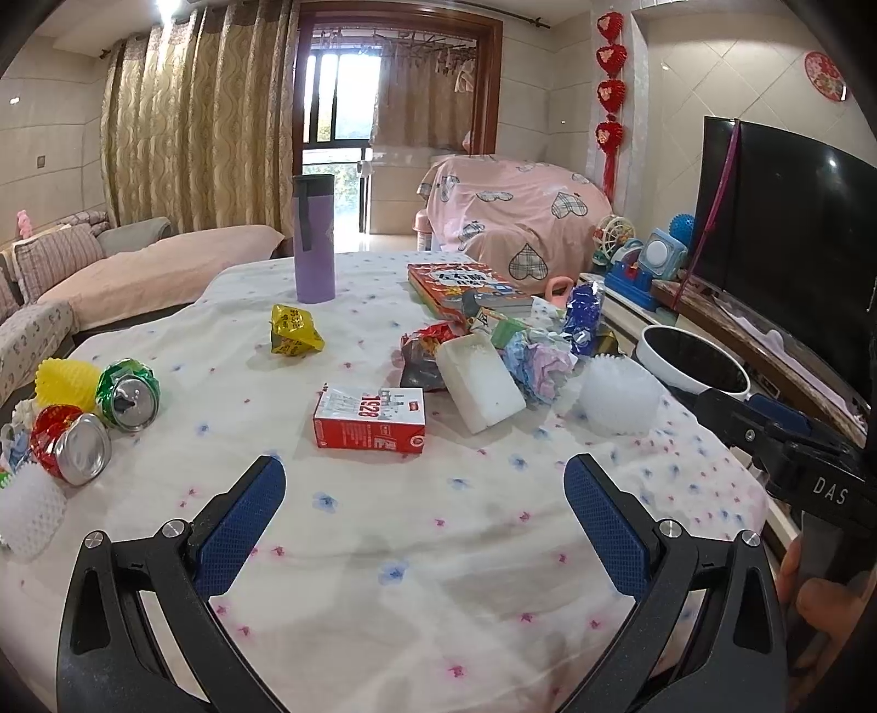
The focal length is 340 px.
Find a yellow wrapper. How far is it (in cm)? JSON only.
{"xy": [294, 335], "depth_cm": 34.8}
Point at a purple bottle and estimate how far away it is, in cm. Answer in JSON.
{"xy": [312, 191], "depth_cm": 41.2}
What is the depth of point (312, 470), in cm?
23.3
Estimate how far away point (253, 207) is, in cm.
192.1
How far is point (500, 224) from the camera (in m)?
1.582
